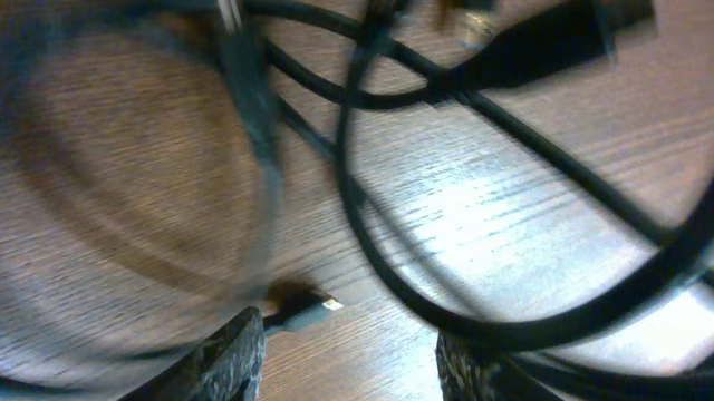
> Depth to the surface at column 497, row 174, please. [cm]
19.9
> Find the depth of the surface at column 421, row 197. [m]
0.181
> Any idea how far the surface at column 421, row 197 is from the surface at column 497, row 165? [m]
0.050
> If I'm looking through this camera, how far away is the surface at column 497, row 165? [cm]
19.7
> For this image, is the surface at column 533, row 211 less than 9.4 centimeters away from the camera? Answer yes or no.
no
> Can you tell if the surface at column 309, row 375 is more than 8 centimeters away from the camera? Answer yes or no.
yes
